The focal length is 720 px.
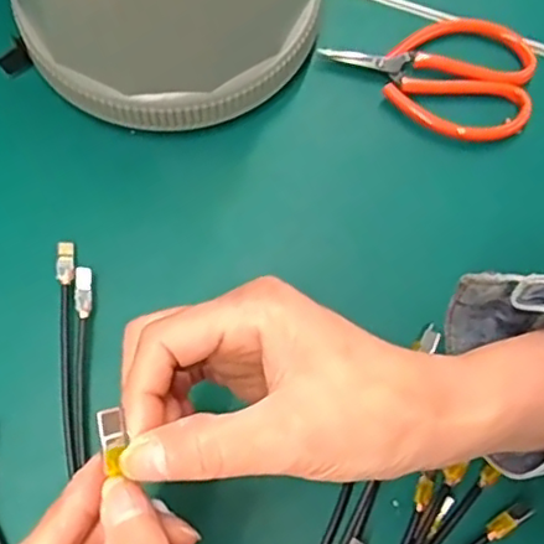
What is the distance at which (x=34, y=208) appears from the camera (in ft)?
1.208

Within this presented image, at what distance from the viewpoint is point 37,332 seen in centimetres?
35.4

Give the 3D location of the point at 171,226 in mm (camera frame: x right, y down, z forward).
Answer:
(-52, -23, 367)

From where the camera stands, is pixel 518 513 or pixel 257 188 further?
pixel 257 188

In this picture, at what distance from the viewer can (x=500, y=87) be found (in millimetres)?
386

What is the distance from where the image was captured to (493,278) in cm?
30.3

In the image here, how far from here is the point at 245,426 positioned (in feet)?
0.726

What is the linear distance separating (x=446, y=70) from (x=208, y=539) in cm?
27.0

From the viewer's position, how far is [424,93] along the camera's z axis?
38.6 cm

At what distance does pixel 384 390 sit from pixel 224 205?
0.170 m

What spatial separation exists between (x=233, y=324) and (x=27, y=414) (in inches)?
6.19

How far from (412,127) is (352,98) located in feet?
0.117

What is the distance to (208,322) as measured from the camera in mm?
236

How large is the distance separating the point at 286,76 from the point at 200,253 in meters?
0.102

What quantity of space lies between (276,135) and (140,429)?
7.82 inches

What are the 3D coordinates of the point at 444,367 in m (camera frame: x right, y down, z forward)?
(0.060, 0.033, 0.250)

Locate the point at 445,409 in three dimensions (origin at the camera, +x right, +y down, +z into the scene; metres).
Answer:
(0.058, 0.046, 0.240)

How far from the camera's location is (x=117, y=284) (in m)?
0.361

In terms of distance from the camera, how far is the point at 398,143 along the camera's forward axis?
0.388 metres
